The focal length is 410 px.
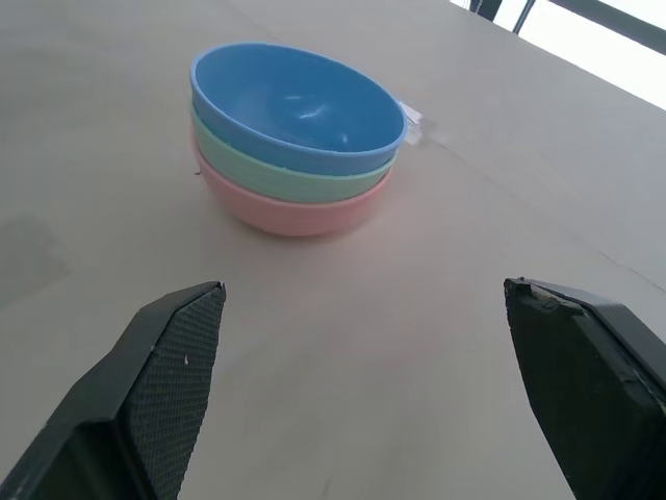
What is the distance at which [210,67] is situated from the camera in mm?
251

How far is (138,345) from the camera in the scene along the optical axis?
0.067 m

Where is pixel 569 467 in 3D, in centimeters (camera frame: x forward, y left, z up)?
(7.4, -4.4, -4.0)

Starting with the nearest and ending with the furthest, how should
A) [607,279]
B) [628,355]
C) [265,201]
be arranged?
[628,355] → [265,201] → [607,279]

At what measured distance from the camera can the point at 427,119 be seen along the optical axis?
439mm

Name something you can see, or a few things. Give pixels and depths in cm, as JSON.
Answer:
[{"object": "blue bowl", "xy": [296, 107], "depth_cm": 30.7}]

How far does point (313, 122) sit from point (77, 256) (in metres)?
0.185

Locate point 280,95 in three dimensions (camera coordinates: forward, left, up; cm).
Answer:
(30.1, 3.5, 11.3)

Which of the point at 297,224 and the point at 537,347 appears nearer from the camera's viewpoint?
the point at 537,347

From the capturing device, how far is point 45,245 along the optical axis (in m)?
0.249

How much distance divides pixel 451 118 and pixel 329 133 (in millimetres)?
205

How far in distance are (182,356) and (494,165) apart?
1.328ft

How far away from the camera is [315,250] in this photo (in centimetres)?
28.7

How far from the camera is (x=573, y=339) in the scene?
7.1 cm

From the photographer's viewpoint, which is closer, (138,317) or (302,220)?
(138,317)

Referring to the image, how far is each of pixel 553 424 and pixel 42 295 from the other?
254 mm

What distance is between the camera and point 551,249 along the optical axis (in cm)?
34.9

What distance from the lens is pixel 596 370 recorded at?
0.214ft
